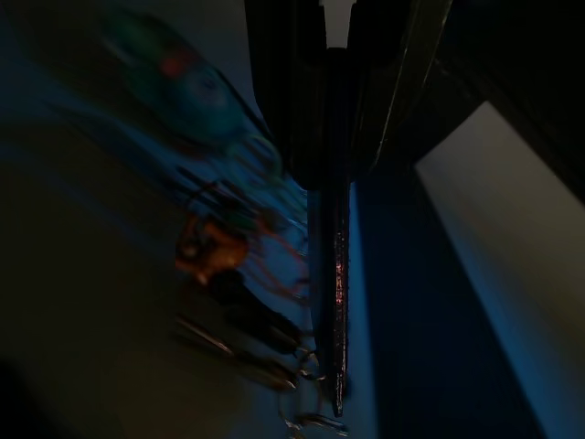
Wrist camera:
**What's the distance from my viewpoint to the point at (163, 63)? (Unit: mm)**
215 mm

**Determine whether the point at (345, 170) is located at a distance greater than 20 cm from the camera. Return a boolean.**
false

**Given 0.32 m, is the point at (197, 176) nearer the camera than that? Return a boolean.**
true

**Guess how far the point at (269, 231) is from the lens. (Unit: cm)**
24.5 cm

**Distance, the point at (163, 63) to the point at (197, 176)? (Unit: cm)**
6.9 cm

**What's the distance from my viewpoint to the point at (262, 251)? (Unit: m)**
0.226 m

